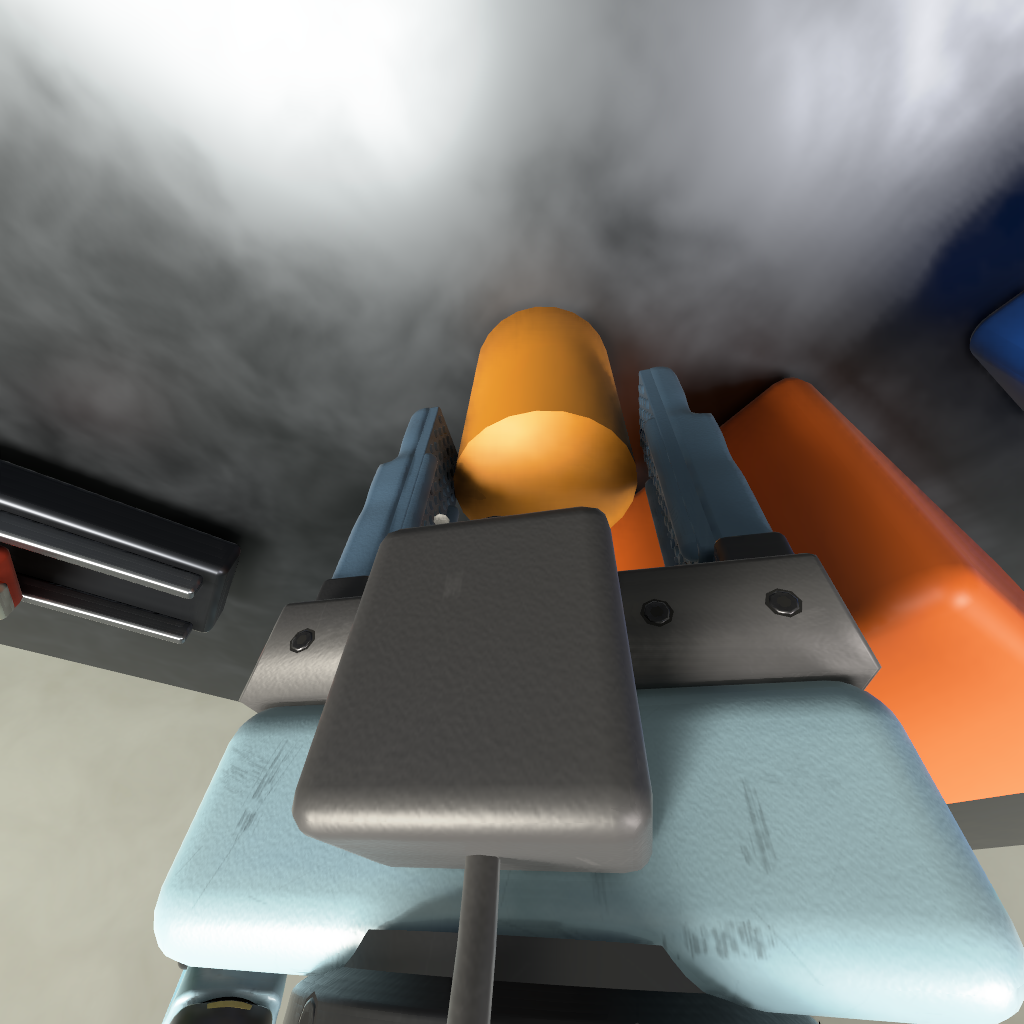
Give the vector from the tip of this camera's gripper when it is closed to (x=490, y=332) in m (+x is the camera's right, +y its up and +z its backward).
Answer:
(-0.020, 0.046, -0.034)

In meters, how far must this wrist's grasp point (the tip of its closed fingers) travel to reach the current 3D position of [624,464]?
0.036

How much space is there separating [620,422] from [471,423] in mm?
48

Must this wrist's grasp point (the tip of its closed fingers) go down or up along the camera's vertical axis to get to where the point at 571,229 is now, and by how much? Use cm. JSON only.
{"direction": "up", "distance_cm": 7.3}

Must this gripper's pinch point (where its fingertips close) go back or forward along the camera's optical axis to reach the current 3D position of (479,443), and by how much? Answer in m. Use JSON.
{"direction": "back", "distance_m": 0.024}

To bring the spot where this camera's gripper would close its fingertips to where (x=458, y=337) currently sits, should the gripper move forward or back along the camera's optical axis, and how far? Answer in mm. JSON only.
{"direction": "forward", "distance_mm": 37}

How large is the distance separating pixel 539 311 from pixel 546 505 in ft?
0.284

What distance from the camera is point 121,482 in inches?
10.33

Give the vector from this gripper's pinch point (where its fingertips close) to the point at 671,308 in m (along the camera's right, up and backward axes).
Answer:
(0.055, 0.052, -0.025)

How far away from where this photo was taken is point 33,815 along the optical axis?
193.7cm

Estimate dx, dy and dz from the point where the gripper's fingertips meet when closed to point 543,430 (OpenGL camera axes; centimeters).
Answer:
(-0.2, -0.8, 3.0)

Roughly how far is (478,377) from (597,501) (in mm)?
68

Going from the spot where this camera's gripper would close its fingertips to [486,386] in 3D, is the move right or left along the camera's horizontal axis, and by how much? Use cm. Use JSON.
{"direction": "left", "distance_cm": 1.9}

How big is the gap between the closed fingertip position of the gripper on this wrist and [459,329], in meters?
0.068

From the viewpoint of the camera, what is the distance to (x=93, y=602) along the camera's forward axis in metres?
0.281

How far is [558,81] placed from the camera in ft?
0.442

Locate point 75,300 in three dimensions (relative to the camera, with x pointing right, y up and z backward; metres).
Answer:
(-0.187, 0.090, -0.188)

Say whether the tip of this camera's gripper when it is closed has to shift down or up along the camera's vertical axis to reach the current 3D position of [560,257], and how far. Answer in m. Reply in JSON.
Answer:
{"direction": "up", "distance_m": 0.066}

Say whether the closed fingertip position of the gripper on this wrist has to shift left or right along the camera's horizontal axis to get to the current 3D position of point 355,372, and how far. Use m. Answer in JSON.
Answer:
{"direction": "left", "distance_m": 0.084}

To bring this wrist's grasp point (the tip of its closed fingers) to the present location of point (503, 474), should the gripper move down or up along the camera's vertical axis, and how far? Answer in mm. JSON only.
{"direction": "down", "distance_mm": 20}
